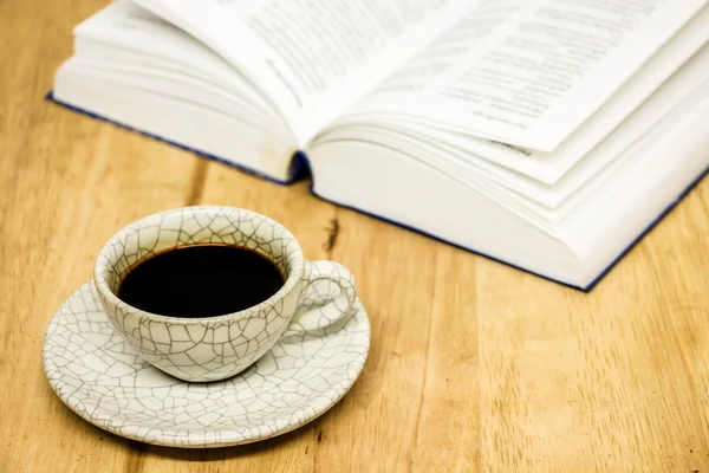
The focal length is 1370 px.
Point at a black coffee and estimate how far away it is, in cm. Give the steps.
Position in the image: (201, 282)
Edges: (118, 289), (280, 276)
Apparent size = sqrt((280 - 118)^2 + (289 - 276)^2) = 163 px
True size: about 6.4 cm
Distance = focal length * true size / apparent size = 1370 * 6.4 / 163 = 53.8 cm
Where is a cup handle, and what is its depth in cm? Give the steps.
Position in the image: (330, 304)
Edges: (303, 335), (342, 265)
Apparent size = sqrt((342 - 303)^2 + (335 - 265)^2) = 80 px
True size: about 3.2 cm
Distance = focal length * true size / apparent size = 1370 * 3.2 / 80 = 54.8 cm
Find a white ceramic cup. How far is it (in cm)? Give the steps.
Position in the image: (231, 329)
Edges: (96, 289), (353, 298)
Apparent size = sqrt((353 - 96)^2 + (298 - 289)^2) = 257 px
True size: about 9.9 cm
Distance = focal length * true size / apparent size = 1370 * 9.9 / 257 = 52.8 cm
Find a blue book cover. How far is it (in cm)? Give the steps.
Position in the image: (301, 172)
Edges: (46, 96), (637, 243)
Apparent size = sqrt((637 - 46)^2 + (243 - 96)^2) = 609 px
True size: about 30.7 cm
Distance = focal length * true size / apparent size = 1370 * 30.7 / 609 = 69.1 cm
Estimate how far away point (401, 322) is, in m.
0.599
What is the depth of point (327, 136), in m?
0.668
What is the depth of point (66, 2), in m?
0.872
